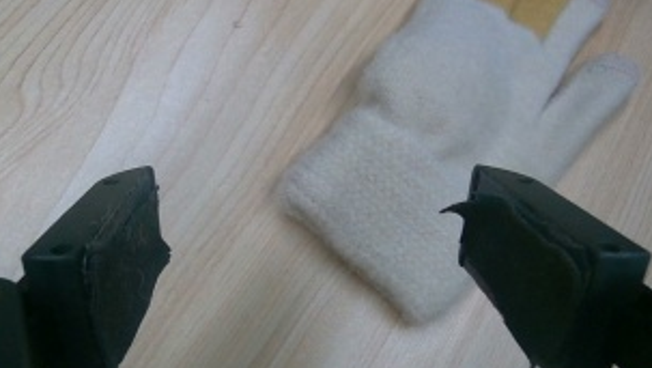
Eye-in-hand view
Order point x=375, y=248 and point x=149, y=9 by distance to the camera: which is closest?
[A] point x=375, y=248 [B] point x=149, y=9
A
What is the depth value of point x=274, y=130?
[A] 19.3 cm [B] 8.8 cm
A
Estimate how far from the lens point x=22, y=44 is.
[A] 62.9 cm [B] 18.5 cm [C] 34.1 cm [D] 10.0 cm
B
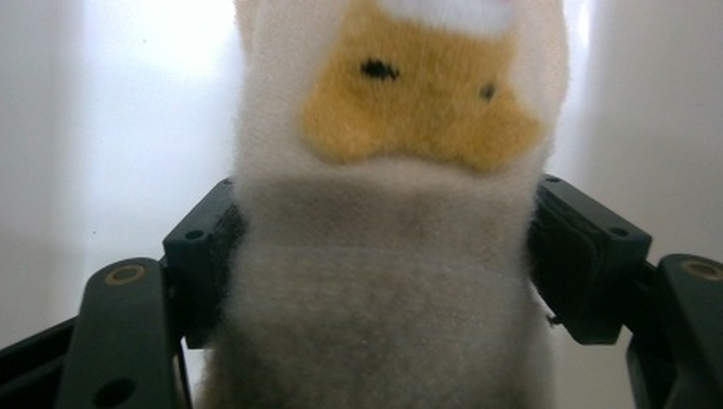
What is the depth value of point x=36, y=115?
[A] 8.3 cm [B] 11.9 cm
B
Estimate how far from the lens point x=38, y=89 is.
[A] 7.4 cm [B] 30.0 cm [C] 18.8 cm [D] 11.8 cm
D
